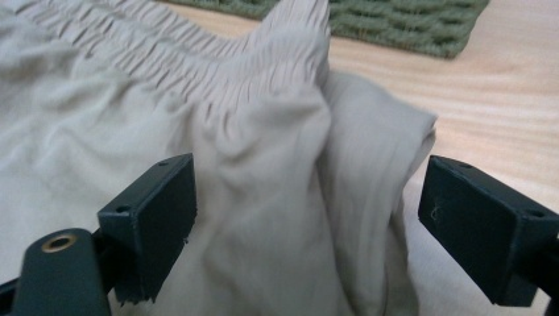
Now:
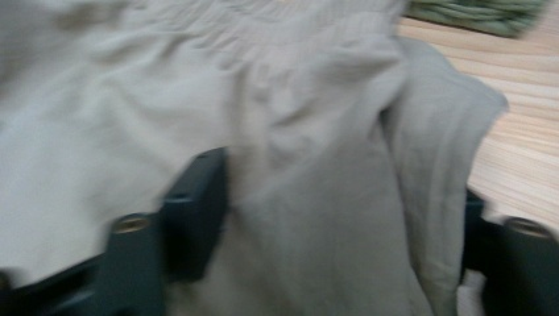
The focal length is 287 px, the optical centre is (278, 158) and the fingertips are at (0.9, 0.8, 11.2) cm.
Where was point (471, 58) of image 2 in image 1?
[412, 77]
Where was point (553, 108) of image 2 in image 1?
[482, 124]
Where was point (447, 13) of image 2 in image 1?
[389, 37]
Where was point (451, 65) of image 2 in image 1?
[388, 95]
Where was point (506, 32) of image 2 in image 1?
[442, 54]
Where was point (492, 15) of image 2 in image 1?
[428, 39]
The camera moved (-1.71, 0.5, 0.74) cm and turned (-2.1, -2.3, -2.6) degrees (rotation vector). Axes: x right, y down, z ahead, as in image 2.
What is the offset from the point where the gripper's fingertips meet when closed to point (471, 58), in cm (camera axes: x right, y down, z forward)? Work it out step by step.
Same point in image 1: (412, 77)
Lens distortion: small
With the camera's turn undone = (412, 77) rotated by (2.1, 2.3, 2.6) degrees = (432, 70)
Shift in x = 432 - 471 = -39 px
Pixels from centre = 432 - 278 = 154 px
Depth = (focal length * move right - pixels from centre * move ahead) / shift = (287 * (-1.71) - 154 * 0.74) / (-39) = (-490.77 - 113.96) / (-39) = -604.73 / (-39) = 15.5 cm
Right of the camera = (x - centre x) * depth / focal length = (471 - 278) * 15.5 / 287 = 10.4 cm
Down from the camera = (y - centre y) * depth / focal length = (58 - 158) * 15.5 / 287 = -5.4 cm
From the fingertips = (right, down, depth) - fingertips = (10.4, -5.4, 15.5) - (0.9, 0.8, 11.2) = (9.5, -6.2, 4.3) cm
Between the fingers? no
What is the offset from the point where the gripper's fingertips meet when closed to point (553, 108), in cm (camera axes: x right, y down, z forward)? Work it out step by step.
Same point in image 1: (482, 124)
Lens distortion: small
With the camera's turn undone = (482, 124) rotated by (2.1, 2.3, 2.6) degrees = (502, 122)
Shift in x = 502 - 553 = -51 px
Pixels from centre = 502 - 278 = 224 px
Depth = (focal length * move right - pixels from centre * move ahead) / shift = (287 * (-1.71) - 224 * 0.74) / (-51) = (-490.77 - 165.76) / (-51) = -656.53 / (-51) = 12.9 cm
Right of the camera = (x - centre x) * depth / focal length = (553 - 278) * 12.9 / 287 = 12.4 cm
Down from the camera = (y - centre y) * depth / focal length = (108 - 158) * 12.9 / 287 = -2.2 cm
From the fingertips = (right, down, depth) - fingertips = (12.4, -2.2, 12.9) - (0.9, 0.8, 11.2) = (11.5, -3.0, 1.7) cm
Between the fingers? no
